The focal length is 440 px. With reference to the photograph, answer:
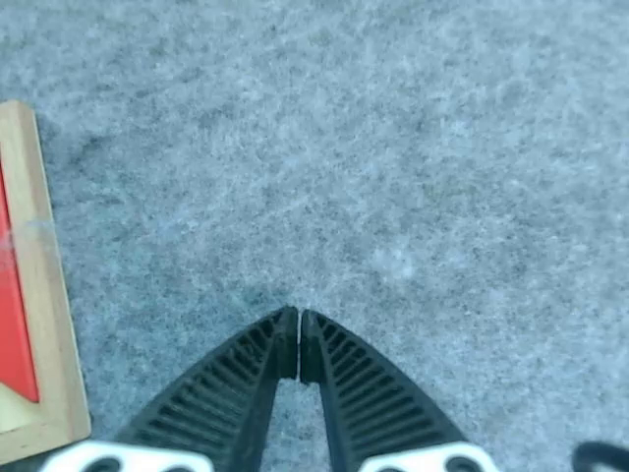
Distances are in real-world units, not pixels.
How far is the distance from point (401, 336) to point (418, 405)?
46mm

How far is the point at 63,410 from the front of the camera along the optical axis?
13.5cm

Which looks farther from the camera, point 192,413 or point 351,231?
point 351,231

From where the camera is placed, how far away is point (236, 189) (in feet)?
0.490

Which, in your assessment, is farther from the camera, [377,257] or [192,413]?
[377,257]

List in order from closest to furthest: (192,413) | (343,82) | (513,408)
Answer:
(192,413), (513,408), (343,82)

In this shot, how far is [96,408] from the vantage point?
0.142m

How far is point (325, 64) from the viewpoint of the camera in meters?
0.155

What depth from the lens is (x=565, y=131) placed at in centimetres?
13.9

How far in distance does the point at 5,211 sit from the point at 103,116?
1.83 inches

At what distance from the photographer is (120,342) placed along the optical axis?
5.72 inches

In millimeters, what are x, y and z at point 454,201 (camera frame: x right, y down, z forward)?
(41, -11, 139)

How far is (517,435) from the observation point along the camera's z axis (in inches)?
4.97

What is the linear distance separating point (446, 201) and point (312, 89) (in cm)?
6.0

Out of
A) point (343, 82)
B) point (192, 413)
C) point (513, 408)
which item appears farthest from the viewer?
point (343, 82)

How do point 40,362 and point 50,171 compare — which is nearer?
point 40,362

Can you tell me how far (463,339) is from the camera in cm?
13.3

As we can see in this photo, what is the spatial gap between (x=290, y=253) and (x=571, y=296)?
0.086 meters

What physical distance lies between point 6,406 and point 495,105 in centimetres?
18.3

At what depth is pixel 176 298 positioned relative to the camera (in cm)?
14.5

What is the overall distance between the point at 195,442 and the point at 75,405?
78mm

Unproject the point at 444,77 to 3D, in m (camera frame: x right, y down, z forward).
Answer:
(0.040, -0.053, 0.148)

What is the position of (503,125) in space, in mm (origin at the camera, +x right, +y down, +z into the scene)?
(57, -35, 142)
